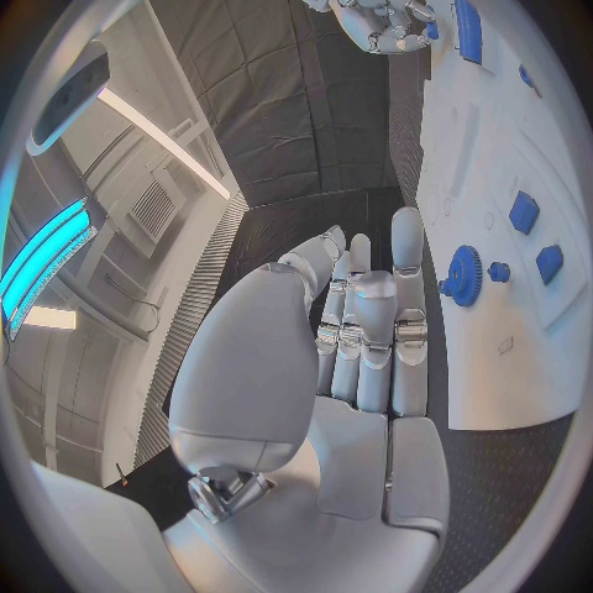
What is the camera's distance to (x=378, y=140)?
2.743ft

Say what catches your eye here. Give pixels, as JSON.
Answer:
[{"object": "blue toothed gear", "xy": [462, 271]}]

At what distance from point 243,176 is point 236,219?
328mm

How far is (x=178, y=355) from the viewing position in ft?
3.314

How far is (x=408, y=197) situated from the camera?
1.246 ft

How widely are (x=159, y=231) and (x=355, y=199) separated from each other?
208.8 centimetres

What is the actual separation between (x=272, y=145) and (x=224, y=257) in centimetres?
77.5

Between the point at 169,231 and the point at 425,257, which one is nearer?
the point at 425,257

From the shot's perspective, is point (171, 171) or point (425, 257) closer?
point (425, 257)

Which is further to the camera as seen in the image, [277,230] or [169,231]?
[169,231]

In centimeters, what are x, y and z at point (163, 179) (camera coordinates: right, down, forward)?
(-159.2, -111.5, 140.1)

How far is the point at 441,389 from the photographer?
0.189 metres

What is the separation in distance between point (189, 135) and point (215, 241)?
160.2 cm

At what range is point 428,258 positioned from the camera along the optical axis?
0.908ft

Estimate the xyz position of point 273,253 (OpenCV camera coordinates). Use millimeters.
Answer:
(-162, -227, 1052)

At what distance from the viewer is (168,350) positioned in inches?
41.86

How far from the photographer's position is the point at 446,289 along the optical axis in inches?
7.11

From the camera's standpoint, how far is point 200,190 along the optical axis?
2153 millimetres
